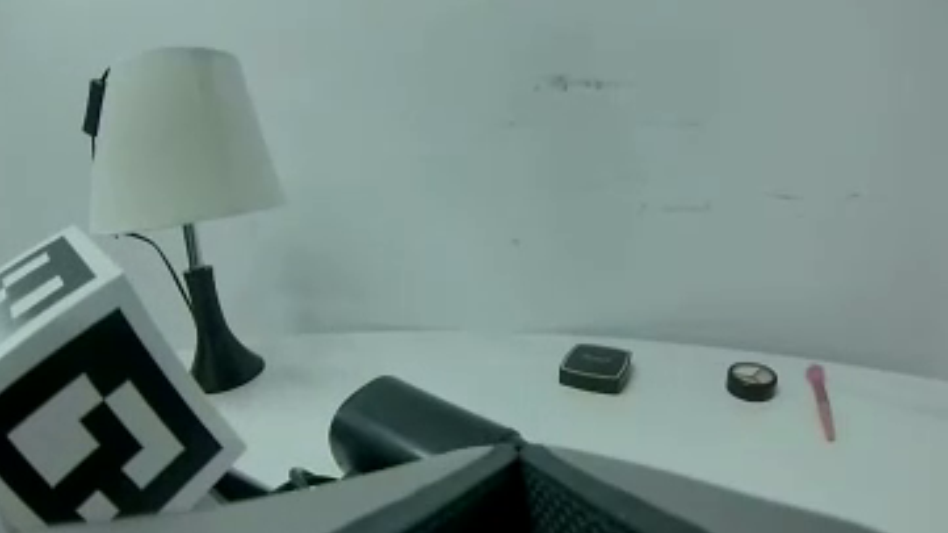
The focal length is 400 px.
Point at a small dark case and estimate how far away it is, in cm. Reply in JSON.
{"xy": [597, 366], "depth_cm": 38.1}
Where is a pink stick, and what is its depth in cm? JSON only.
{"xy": [823, 405], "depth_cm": 30.0}
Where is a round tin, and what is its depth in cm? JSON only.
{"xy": [752, 382], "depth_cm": 33.0}
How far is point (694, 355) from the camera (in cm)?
41.8
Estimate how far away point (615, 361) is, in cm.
38.8
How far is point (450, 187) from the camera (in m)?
0.477
